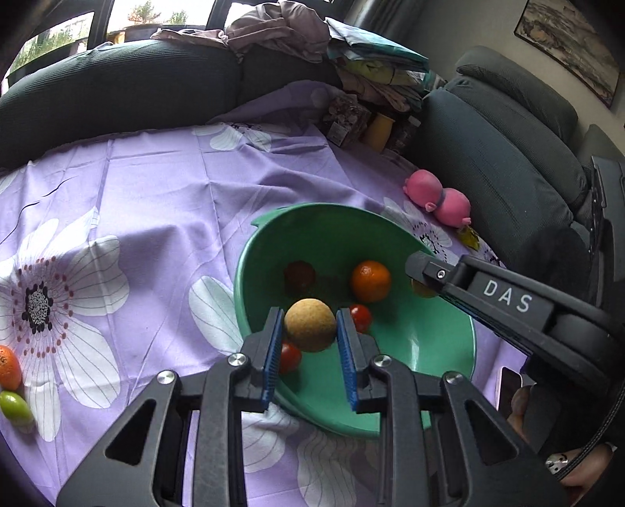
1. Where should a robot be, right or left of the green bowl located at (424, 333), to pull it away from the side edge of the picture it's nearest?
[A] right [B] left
[B]
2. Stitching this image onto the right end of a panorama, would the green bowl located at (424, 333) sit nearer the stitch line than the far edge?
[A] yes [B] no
[B]
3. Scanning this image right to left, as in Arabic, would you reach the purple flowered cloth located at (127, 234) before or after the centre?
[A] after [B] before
[A]
